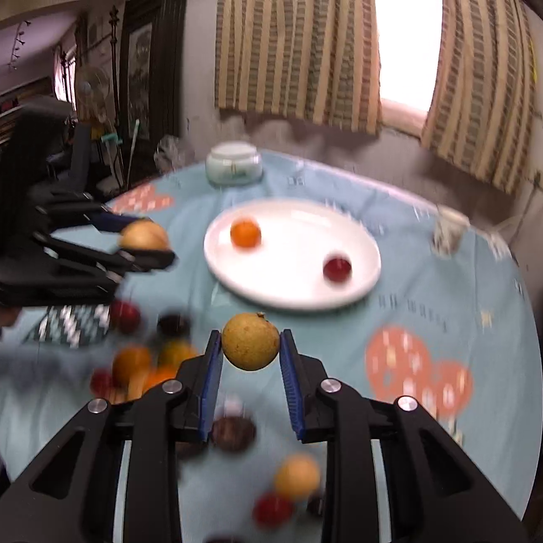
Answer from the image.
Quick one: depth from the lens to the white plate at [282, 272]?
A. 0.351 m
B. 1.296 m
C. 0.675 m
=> A.
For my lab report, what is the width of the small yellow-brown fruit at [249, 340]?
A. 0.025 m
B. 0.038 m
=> A.
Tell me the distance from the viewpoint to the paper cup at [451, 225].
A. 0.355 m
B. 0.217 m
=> A.
